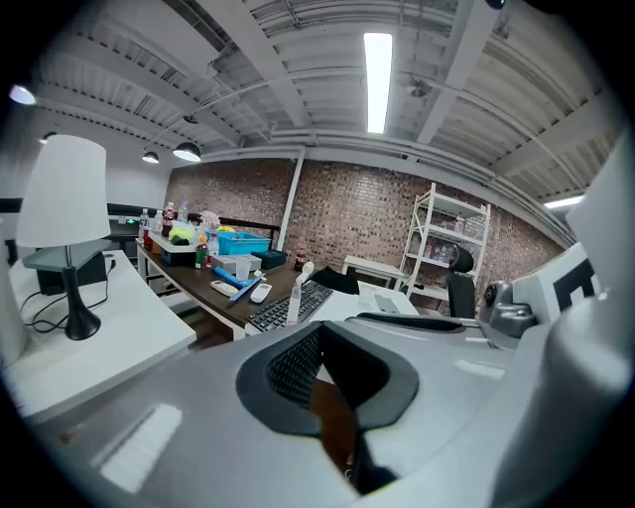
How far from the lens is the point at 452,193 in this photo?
1.985m

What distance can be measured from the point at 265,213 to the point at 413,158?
2.867 meters

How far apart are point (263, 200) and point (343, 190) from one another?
157.1 centimetres

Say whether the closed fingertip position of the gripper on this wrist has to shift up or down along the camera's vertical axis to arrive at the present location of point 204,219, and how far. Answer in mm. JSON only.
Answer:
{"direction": "up", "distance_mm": 318}

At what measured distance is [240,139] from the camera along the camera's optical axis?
277.0cm

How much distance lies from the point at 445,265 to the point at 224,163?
483.0 cm

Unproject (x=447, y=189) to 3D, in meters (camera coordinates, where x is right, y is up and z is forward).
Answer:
(2.240, 1.069, 2.002)

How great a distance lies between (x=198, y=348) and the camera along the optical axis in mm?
842

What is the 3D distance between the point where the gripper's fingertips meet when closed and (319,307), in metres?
0.444

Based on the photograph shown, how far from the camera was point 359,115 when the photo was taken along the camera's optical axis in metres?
1.806

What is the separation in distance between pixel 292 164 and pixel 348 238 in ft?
5.858

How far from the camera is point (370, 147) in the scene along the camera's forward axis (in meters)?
2.066

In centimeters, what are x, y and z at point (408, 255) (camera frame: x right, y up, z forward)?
(139.0, -7.6, 211.5)

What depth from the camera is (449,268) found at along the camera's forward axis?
0.740 meters

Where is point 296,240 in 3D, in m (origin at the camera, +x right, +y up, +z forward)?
(-0.407, 0.183, 2.694)

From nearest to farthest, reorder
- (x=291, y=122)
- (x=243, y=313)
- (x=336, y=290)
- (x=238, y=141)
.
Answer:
(x=243, y=313)
(x=336, y=290)
(x=291, y=122)
(x=238, y=141)

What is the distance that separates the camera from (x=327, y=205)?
2.518m

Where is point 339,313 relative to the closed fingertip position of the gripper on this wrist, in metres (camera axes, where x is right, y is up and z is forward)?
(0.071, -0.180, 0.421)

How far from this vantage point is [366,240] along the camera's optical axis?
240.4cm

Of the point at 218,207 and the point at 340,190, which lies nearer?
the point at 340,190

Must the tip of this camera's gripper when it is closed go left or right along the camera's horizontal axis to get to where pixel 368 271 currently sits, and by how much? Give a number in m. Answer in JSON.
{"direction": "right", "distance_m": 0.664}

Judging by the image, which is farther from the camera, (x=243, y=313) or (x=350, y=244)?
(x=350, y=244)

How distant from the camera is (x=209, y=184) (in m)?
3.150

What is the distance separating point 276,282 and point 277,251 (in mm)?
399

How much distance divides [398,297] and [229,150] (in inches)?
162.51

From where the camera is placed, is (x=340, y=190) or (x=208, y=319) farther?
(x=340, y=190)

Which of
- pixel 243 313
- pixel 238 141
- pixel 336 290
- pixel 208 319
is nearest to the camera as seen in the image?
pixel 243 313
